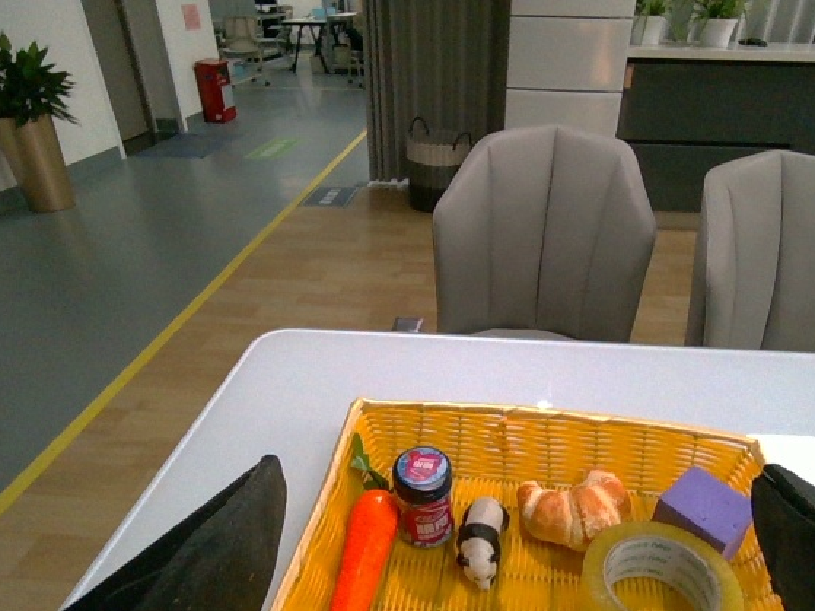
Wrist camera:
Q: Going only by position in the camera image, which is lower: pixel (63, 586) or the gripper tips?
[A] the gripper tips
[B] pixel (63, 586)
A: [B]
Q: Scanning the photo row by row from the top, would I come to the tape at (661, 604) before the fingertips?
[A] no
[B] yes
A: [A]
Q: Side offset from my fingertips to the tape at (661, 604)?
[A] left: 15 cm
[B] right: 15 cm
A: [B]
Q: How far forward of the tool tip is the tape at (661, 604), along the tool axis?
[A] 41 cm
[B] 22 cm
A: [B]
